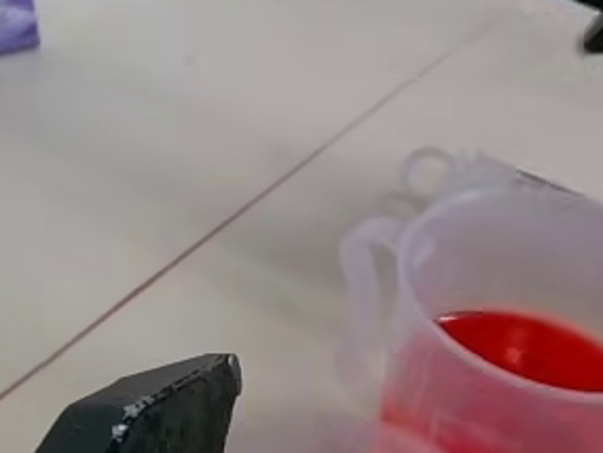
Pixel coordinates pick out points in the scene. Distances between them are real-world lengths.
measured distance the spot at pixel 197,365 to the spot at pixel 464,407 = 12.4 centimetres
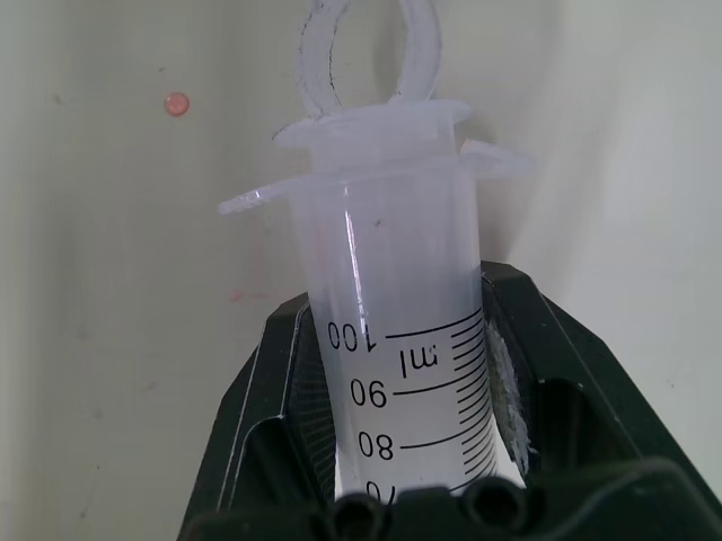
measured distance the spot at pixel 568,258 to the spot at pixel 507,275 = 3.5 centimetres
